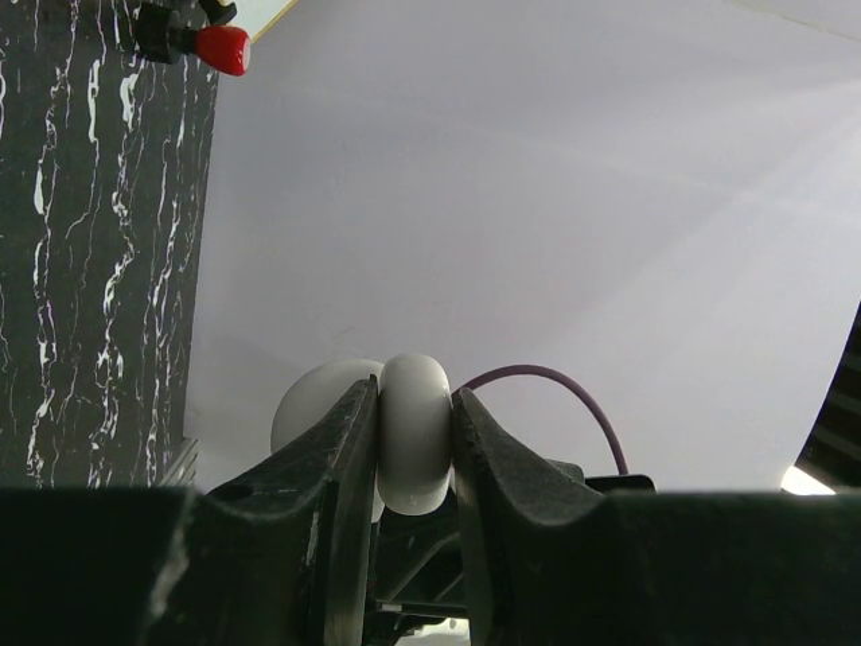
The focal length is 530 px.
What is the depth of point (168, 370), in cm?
59.8
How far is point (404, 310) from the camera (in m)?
0.729
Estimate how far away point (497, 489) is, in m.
0.076
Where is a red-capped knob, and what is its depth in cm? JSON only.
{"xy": [222, 46], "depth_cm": 40.2}
